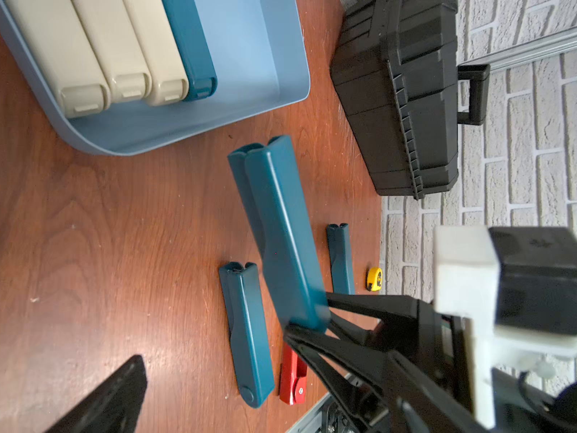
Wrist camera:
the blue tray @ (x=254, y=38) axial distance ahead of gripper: 28 centimeters.
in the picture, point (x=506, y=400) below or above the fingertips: Below.
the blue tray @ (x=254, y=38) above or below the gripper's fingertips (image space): Above.
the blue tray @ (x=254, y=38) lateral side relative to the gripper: Left.
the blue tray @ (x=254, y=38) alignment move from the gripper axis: 2 centimeters to the left, 14 centimeters up.
